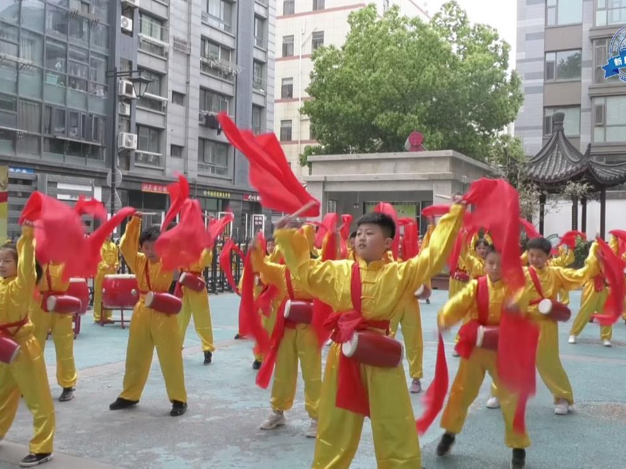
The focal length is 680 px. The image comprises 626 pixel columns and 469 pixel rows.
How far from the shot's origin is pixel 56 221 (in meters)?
4.52

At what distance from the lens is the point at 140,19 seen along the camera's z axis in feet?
91.7

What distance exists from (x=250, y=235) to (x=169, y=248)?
55.3ft

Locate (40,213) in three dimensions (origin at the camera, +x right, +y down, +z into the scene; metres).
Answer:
(-1.94, -0.15, 4.80)

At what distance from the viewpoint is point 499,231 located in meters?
3.98

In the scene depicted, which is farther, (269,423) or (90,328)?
(90,328)

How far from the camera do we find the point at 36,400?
4719 millimetres

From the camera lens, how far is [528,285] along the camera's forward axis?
18.6 feet

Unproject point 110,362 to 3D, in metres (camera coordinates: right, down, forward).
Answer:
(-2.54, 1.61, 8.48)

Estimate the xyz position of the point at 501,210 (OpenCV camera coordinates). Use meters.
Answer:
(1.10, -0.14, 4.01)

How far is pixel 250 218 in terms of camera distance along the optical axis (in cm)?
3219

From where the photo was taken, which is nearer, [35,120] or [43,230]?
[43,230]

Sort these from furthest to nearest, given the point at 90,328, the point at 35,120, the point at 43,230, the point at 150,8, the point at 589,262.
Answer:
1. the point at 150,8
2. the point at 35,120
3. the point at 90,328
4. the point at 589,262
5. the point at 43,230

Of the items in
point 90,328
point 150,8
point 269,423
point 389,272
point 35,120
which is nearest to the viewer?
point 389,272

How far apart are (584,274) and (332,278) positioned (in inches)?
123

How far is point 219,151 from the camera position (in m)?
32.8

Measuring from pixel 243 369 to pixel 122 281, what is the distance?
14.2 ft

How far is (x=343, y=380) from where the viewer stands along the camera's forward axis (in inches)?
149

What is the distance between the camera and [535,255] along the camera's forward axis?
6069mm

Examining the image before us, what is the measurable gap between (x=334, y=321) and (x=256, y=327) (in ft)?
5.09

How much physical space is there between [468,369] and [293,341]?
1.51 m

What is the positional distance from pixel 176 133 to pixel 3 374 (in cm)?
2562

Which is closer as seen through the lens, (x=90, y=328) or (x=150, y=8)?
(x=90, y=328)
